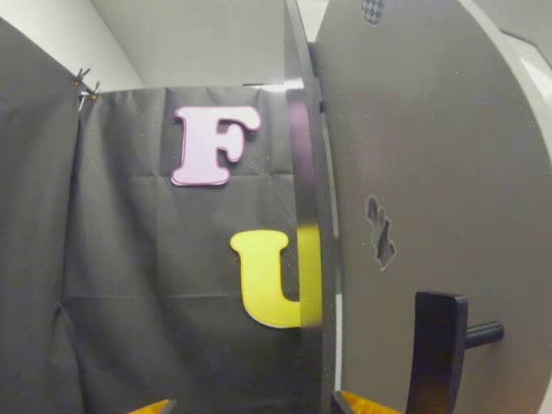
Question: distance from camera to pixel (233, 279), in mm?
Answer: 881

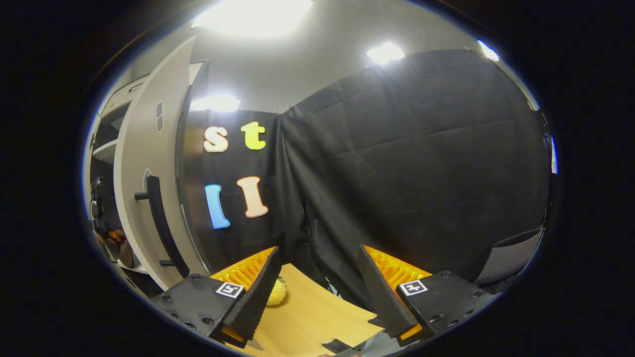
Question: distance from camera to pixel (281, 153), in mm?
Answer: 1213

